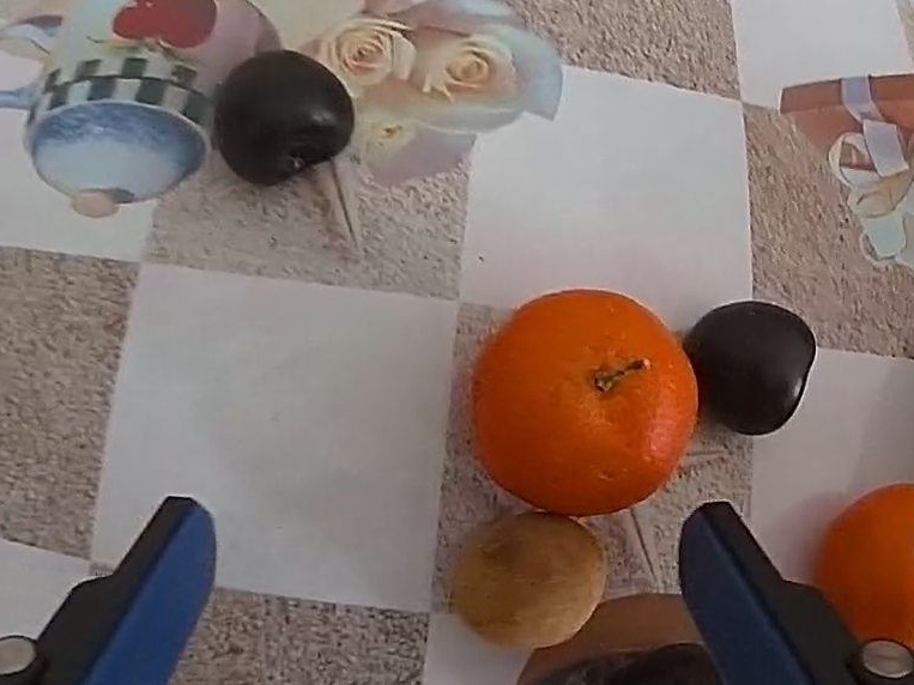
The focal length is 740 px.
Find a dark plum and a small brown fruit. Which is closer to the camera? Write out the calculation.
Dark plum: at (285, 117), depth ≈ 13.4 cm
Small brown fruit: at (527, 579), depth ≈ 11.4 cm
Comparison: 11.4 < 13.4
Closer: small brown fruit
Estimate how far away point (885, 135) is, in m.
0.171
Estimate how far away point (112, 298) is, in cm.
13.9
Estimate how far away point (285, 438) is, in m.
0.135
